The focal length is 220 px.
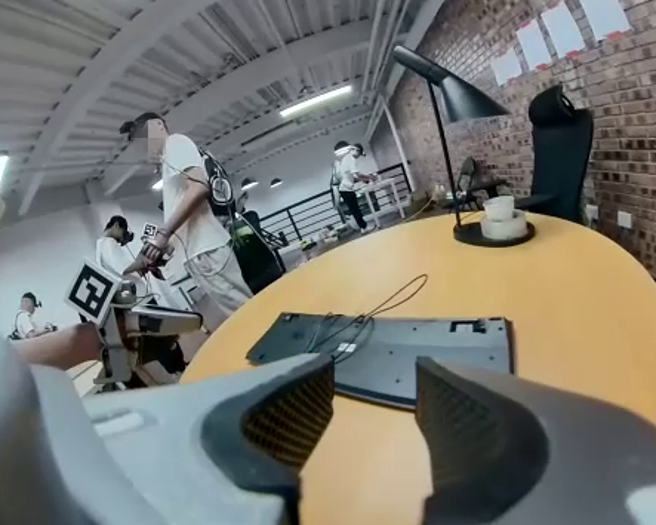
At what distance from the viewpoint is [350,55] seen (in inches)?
110.77

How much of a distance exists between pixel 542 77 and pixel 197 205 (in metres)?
2.180

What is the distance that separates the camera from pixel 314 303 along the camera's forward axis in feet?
1.839

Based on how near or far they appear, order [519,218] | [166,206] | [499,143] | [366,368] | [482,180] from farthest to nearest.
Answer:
[482,180]
[499,143]
[166,206]
[519,218]
[366,368]

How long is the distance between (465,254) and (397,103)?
14.752 ft

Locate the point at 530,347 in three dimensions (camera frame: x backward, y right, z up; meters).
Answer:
(-0.187, 0.228, -0.105)

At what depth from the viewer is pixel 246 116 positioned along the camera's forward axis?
12.781 feet

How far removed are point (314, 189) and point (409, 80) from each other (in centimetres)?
311.1

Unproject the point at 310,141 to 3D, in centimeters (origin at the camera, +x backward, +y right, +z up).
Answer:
(-497.0, -50.0, 285.8)

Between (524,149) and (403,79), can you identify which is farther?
(403,79)

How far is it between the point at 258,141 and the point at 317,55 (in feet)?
9.595

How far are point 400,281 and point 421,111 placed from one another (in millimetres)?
3543

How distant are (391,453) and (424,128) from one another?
3918 millimetres

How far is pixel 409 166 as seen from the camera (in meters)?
4.534

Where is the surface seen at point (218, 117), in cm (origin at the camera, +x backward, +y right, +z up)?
(-350.8, -207.3, 252.9)

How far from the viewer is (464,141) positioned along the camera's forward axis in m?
2.057

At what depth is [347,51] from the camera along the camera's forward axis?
2261 mm

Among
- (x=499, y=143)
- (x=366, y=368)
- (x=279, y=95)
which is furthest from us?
(x=279, y=95)

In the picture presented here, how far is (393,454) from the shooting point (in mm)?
174

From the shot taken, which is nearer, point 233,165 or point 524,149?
point 524,149

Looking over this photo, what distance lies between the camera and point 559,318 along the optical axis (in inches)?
7.49

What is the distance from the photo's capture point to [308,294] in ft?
2.050

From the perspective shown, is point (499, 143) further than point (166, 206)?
Yes
